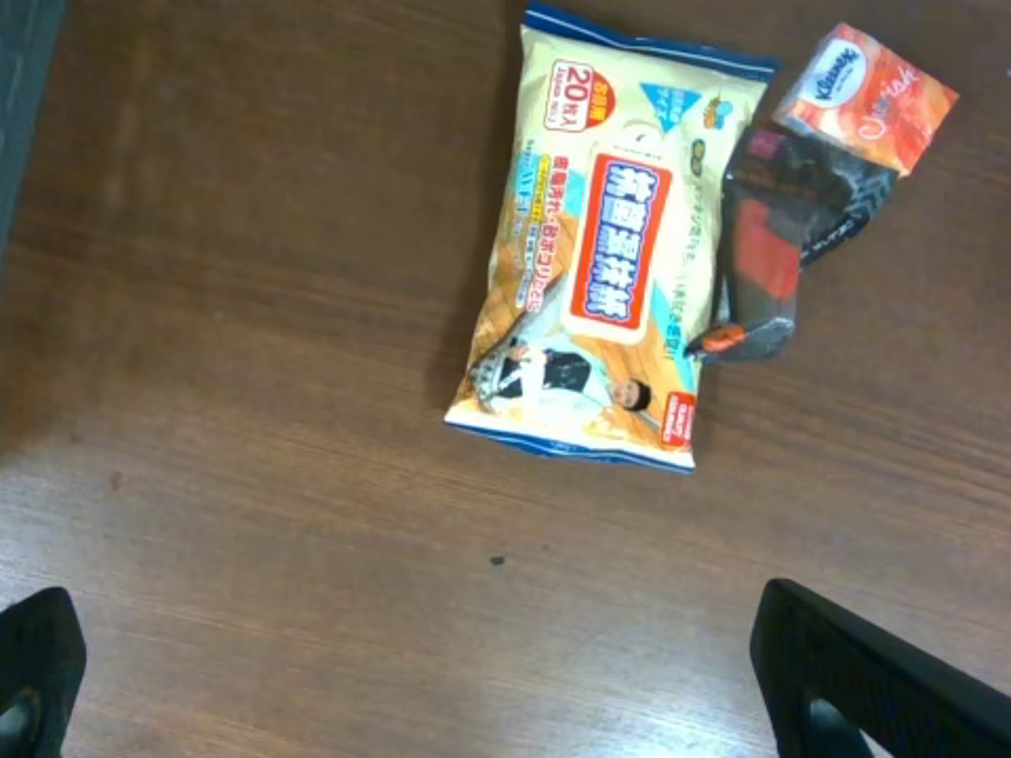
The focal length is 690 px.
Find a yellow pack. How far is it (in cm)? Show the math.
Pixel: (578, 390)
Endpoints: (563, 456), (650, 39)
Apparent span = √((650 - 563)² + (456 - 39)²) = 426 px
Actual span ≈ 22.5 cm
Depth = focal length · actual span / apparent span = 690 · 22.5 / 426 = 36.4 cm
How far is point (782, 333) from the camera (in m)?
0.35
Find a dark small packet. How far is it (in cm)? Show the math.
Pixel: (807, 192)
Endpoints: (736, 359), (823, 144)
Apparent span = √((823 - 736)² + (359 - 144)²) = 232 px
Actual span ≈ 12.4 cm
Depth = focal length · actual span / apparent span = 690 · 12.4 / 232 = 36.9 cm
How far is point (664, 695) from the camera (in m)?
0.39
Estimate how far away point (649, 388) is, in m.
0.36
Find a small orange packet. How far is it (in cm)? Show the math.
Pixel: (864, 104)
Endpoints: (807, 67), (925, 145)
Apparent span = √((925 - 807)² + (145 - 67)²) = 141 px
Actual span ≈ 7.4 cm
Depth = focal length · actual span / apparent span = 690 · 7.4 / 141 = 36.2 cm
